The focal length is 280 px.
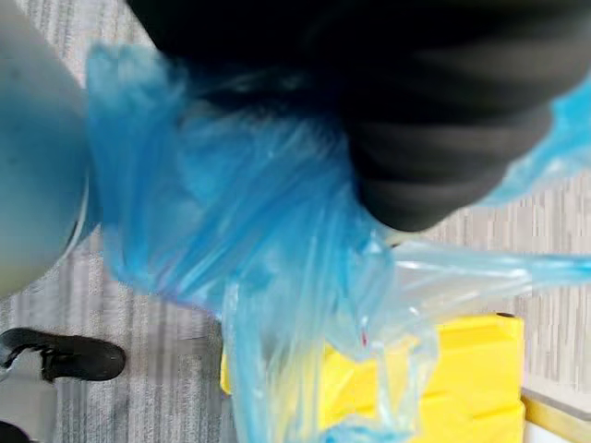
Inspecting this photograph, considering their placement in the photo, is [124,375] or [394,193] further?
[124,375]

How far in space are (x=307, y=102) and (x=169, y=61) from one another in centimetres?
3.5

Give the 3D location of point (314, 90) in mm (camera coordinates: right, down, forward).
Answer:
(2, -34, 68)

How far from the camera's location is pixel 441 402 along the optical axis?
282 mm

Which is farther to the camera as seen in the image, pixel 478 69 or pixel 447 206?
pixel 447 206

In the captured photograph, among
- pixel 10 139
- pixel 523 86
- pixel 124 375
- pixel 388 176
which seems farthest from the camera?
pixel 124 375

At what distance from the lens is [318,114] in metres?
0.072

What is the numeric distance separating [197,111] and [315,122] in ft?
0.106

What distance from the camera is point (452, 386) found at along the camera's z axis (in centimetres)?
28.8

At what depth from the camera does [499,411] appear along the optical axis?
0.316 m

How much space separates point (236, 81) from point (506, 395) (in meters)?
0.427

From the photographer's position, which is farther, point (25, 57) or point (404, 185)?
point (25, 57)

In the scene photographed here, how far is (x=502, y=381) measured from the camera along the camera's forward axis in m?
0.326

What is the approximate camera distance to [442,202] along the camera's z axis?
0.224 ft

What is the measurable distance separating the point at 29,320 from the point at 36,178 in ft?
1.888

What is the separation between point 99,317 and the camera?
0.531 m

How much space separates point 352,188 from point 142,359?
2.093 feet

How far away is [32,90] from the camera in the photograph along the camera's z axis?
11.5cm

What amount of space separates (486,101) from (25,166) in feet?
0.526

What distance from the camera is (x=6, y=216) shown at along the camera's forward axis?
113 millimetres

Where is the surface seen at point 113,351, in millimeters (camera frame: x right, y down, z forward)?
(-363, 230, 529)

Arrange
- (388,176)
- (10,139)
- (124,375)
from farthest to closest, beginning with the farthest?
1. (124,375)
2. (10,139)
3. (388,176)

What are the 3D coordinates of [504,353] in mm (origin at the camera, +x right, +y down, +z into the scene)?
(236, 145, 330)
